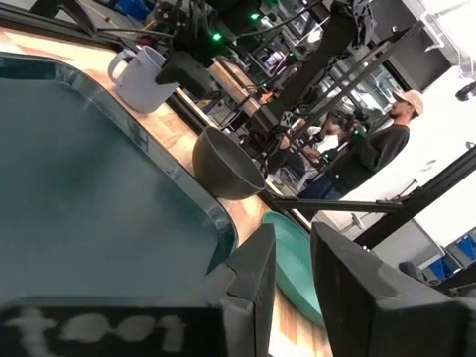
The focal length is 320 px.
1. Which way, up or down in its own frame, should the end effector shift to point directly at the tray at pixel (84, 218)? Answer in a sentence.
You'd move down.
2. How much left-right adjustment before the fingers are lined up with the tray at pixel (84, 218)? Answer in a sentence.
I'd say 0.186 m to the left.
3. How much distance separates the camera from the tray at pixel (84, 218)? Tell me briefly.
Roughly 0.307 m.
